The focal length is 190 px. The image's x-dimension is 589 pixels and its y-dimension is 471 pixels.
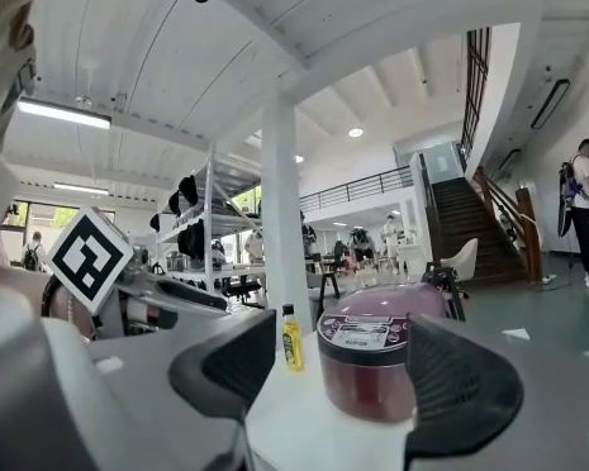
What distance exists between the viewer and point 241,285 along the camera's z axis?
2839 mm

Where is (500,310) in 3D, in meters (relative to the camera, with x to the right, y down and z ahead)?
(2.072, 0.868, 1.203)

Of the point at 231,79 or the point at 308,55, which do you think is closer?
the point at 308,55

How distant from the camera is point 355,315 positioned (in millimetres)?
325

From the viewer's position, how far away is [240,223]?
1.61 meters

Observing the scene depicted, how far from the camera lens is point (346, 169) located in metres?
6.26

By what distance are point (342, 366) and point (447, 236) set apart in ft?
13.14

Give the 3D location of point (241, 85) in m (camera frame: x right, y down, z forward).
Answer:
(-0.643, -1.566, 1.718)

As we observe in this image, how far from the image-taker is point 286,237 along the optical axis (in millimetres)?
1485

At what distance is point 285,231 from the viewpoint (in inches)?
58.60

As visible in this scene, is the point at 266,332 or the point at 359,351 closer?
the point at 266,332

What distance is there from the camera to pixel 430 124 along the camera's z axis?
4.15m

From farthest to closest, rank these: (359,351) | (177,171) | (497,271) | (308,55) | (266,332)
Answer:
(177,171)
(497,271)
(308,55)
(359,351)
(266,332)

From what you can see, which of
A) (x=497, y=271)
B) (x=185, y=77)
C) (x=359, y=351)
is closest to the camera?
(x=359, y=351)

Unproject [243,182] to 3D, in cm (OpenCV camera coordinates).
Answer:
(-51.2, -51.1, 187.0)

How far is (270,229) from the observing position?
1514 millimetres

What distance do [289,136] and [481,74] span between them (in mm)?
3105

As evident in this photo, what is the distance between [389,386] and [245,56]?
2.27 m

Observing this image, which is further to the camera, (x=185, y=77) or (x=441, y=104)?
(x=441, y=104)

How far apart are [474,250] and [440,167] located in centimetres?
514.9

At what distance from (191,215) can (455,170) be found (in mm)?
6246

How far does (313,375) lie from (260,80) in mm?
2360

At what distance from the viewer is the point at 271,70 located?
154.0 centimetres
